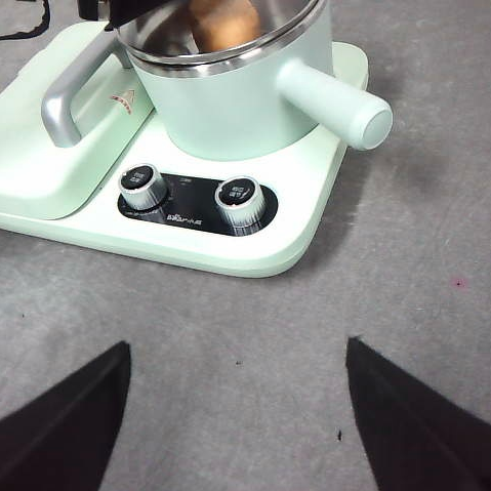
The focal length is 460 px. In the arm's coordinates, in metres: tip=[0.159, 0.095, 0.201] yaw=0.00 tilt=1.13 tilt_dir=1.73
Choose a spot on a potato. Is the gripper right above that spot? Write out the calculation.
Potato: pixel (222, 21)
Where the gripper would land: below the image
Error right in the image ≈ -0.023 m
Error up in the image ≈ 0.293 m
Image right, in the arm's axes = (cos(yaw), sin(yaw)) = (cos(0.00), sin(0.00)) = (1.000, 0.000)
Image up, in the arm's axes = (-sin(yaw), cos(yaw)) = (0.000, 1.000)
Move = error right × image right + error up × image up = -0.023 × (1.000, 0.000) + 0.293 × (0.000, 1.000) = (-0.023, 0.293) m
Target = tip + move = (0.159, 0.095) + (-0.023, 0.293) = (0.136, 0.388) m
Distance to move = √((-0.023)² + 0.293²) = 0.294 m
Lined up (within 0.02 m)? 0.294 ≥ 0.02, so no
